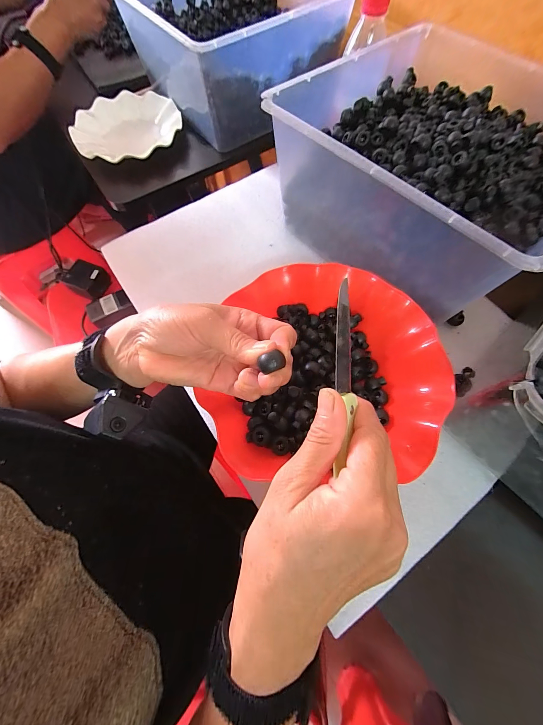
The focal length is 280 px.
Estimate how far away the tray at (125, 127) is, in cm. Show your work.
Edges: (68, 134), (182, 117)
Actual size ≈ 19.9 cm
Size in pixels = sqrt((182 - 68)^2 + (134 - 117)^2) = 115 px
Distance from the camera = focal length * actual size / size in pixels = 280 * 19.9 / 115 = 48.5 cm
